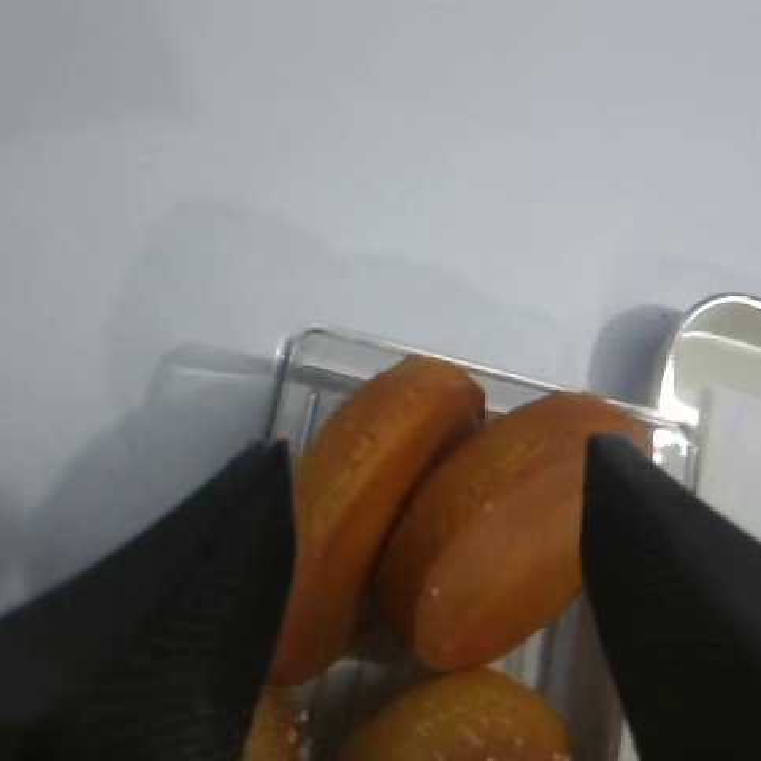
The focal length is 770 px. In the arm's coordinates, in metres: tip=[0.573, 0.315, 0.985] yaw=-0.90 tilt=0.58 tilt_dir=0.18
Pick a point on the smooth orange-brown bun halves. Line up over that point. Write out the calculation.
Smooth orange-brown bun halves: pixel (444, 531)
Going straight down, the gripper lands at: (358, 499)
Offset right in the picture ≈ 0.025 m
Offset up in the picture ≈ -0.009 m
Picture right, in the arm's axes = (cos(yaw), sin(yaw)) = (cos(-0.90), sin(-0.90)) = (0.622, -0.783)
Picture up, in the arm's axes = (-sin(yaw), cos(yaw)) = (0.783, 0.622)
Move = offset right × picture right + offset up × picture up = 0.025 × (0.622, -0.783) + (-0.009) × (0.783, 0.622) = (0.009, -0.025) m
New position = tip + move = (0.573, 0.315) + (0.009, -0.025) = (0.582, 0.290) m
Distance to move = √(0.009² + (-0.025)²) = 0.027 m
Already lined up (within 0.02 m)? 0.027 ≥ 0.02, so no
